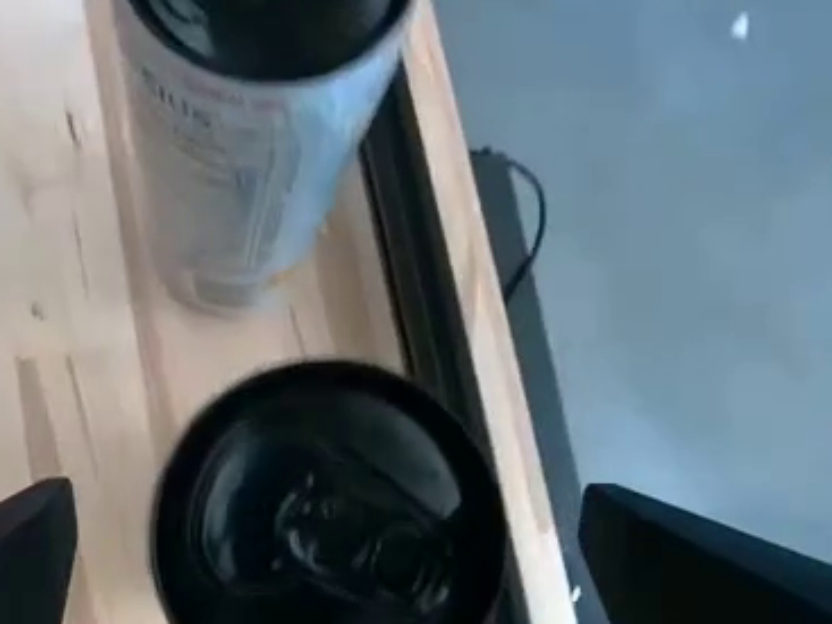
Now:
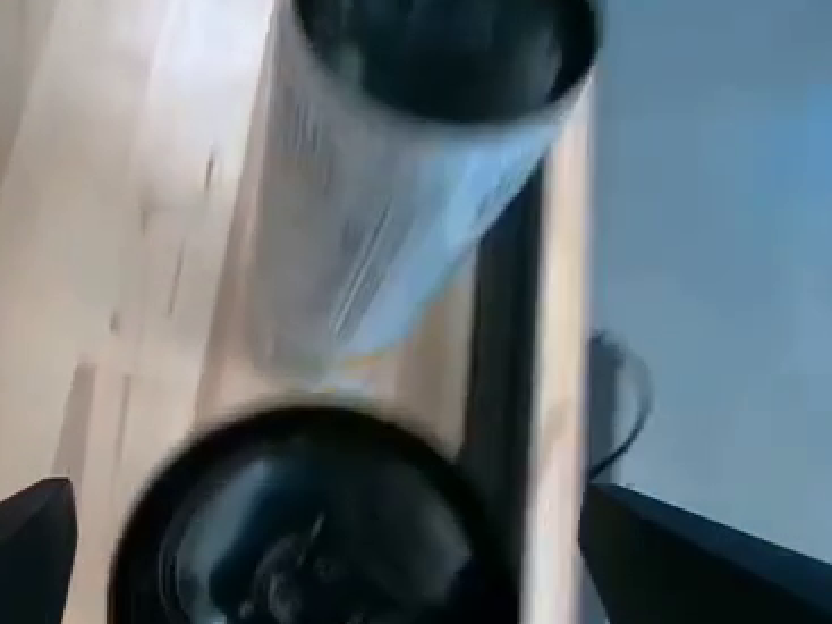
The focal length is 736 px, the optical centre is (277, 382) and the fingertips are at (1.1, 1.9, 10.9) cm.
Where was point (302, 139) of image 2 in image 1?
[171, 110]
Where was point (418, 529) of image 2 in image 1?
[396, 450]
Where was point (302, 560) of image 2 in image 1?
[309, 507]
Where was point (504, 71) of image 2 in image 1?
out of view
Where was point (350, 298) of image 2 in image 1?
[258, 231]
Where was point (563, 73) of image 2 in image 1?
out of view
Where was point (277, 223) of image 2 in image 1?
[167, 181]
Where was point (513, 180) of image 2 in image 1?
[380, 86]
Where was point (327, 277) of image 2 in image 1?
[232, 221]
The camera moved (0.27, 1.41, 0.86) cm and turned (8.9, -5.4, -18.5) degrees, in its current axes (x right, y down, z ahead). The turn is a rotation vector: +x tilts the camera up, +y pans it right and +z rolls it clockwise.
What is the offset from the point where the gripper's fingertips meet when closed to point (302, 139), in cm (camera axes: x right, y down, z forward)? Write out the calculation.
Match in image 1: (171, 110)
Lens distortion: small
Corrected for the turn = (171, 110) rotated by (-8.9, 5.4, 18.5) degrees = (312, 225)
Shift in y = 225 - 139 = 86 px
Pixels from centre = 225 - 382 = -157 px
Depth = (focal length * move down - pixels from centre * move ahead) / shift = (736 * 1.41 - (-157) * 0.86) / 86 = (1037.76 - (-135.02)) / 86 = 1172.78 / 86 = 13.6 cm
Right of the camera = (x - centre x) * depth / focal length = (302 - 277) * 13.6 / 736 = 0.5 cm
Down from the camera = (y - centre y) * depth / focal length = (139 - 382) * 13.6 / 736 = -4.5 cm
From the fingertips = (right, down, depth) - fingertips = (0.5, -4.5, 13.6) - (1.1, 1.9, 10.9) = (-0.6, -6.4, 2.7) cm
Between the fingers? no
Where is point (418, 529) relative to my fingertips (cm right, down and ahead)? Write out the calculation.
Match in image 1: (396, 450)
Lens distortion: small
Corrected for the turn = (396, 450) rotated by (-8.9, 5.4, 18.5) degrees = (424, 616)
Shift in y = 616 - 529 = 87 px
Pixels from centre = 616 - 382 = 234 px
Depth = (focal length * move down - pixels from centre * move ahead) / shift = (736 * 1.41 - 234 * 0.86) / 87 = (1037.76 - 201.24) / 87 = 836.52 / 87 = 9.6 cm
Right of the camera = (x - centre x) * depth / focal length = (418 - 277) * 9.6 / 736 = 1.8 cm
Down from the camera = (y - centre y) * depth / focal length = (529 - 382) * 9.6 / 736 = 1.9 cm
From the fingertips = (right, down, depth) - fingertips = (1.8, 1.9, 9.6) - (1.1, 1.9, 10.9) = (0.7, 0.0, -1.3) cm
Between the fingers? yes
